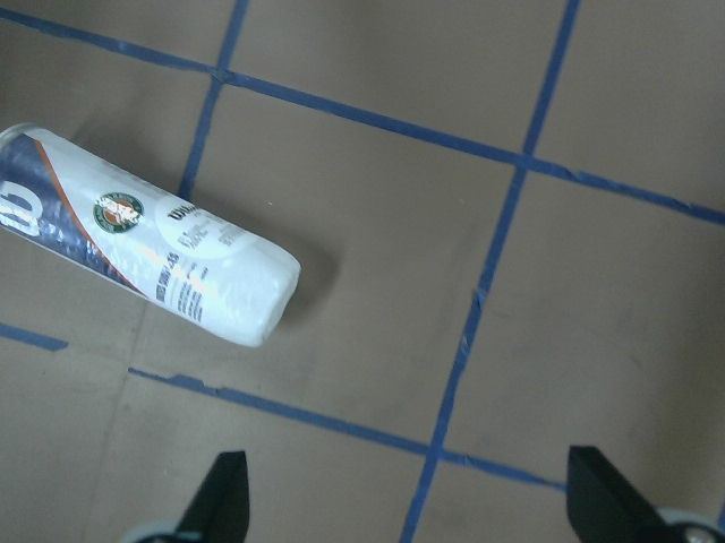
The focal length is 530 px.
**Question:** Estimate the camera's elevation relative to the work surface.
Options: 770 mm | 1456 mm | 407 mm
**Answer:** 407 mm

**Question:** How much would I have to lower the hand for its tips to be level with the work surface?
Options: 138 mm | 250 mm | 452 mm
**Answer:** 250 mm

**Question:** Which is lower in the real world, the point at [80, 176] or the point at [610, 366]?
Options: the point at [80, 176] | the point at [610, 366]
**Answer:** the point at [610, 366]

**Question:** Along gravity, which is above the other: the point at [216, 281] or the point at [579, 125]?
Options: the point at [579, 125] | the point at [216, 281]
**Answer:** the point at [216, 281]

